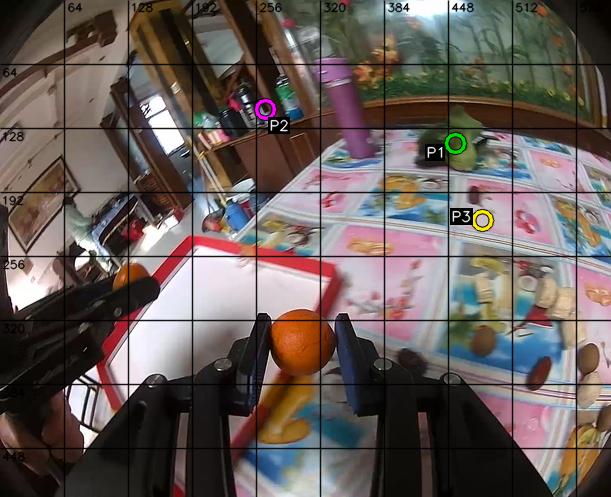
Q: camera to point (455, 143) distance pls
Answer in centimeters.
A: Around 26.5 cm.
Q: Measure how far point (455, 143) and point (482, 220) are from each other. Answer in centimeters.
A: I'd say 13.6 cm.
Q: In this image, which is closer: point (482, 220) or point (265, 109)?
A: Looks like point (482, 220).
